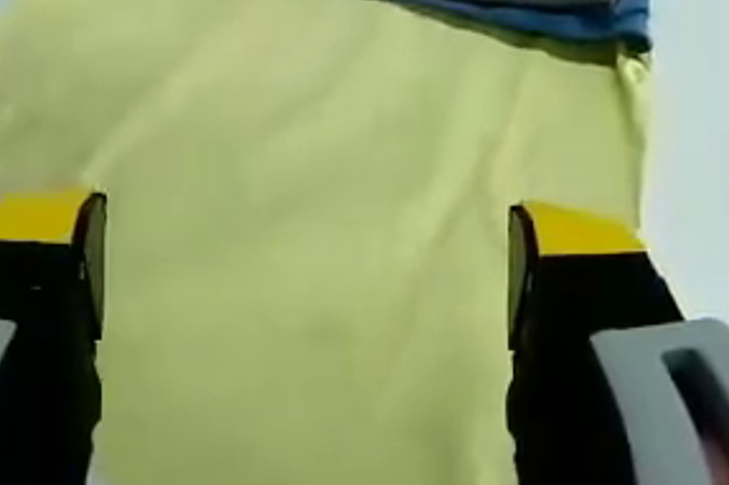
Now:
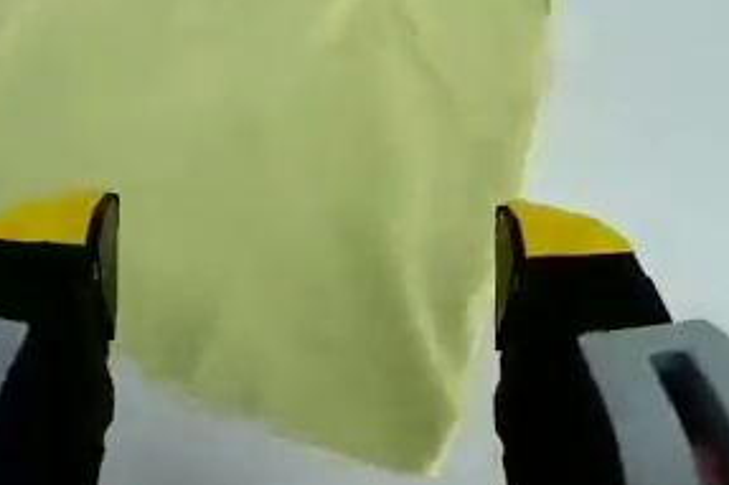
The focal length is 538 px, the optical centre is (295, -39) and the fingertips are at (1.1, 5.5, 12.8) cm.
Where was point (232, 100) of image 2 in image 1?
[310, 299]
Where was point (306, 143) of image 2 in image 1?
[385, 347]
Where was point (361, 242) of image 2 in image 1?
[436, 442]
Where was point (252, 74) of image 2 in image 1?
[333, 275]
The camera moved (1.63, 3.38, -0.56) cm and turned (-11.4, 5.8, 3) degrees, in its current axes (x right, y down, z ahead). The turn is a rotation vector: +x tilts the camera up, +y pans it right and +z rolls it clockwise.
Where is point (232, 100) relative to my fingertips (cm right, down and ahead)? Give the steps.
Match in image 1: (310, 299)
Lens distortion: too large to triangulate
Depth by eye ≈ 17.6 cm
Right of the camera ≈ -2.1 cm
Down from the camera ≈ 4.7 cm
Offset = (right, down, depth) - fingertips = (-2.1, 4.7, 17.6) - (1.1, 5.5, 12.8) = (-3.2, -0.8, 4.8) cm
Would closing now pinch that exact spot? no
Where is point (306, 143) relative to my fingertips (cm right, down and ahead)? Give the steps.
Match in image 1: (385, 347)
Lens distortion: too large to triangulate
Depth by eye ≈ 16.2 cm
Right of the camera ≈ 0.3 cm
Down from the camera ≈ 5.7 cm
Offset = (right, down, depth) - fingertips = (0.3, 5.7, 16.2) - (1.1, 5.5, 12.8) = (-0.8, 0.2, 3.4) cm
Would closing now pinch that exact spot? no
